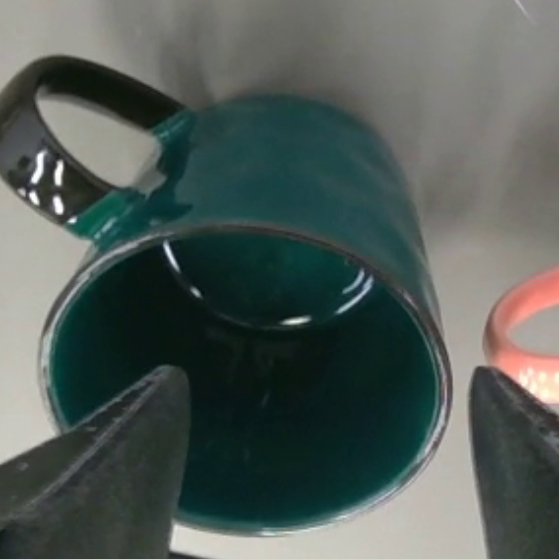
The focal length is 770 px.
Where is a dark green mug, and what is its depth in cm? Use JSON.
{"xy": [256, 266], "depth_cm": 23.9}
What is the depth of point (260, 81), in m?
0.216
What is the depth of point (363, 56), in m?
0.212
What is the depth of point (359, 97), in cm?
21.8
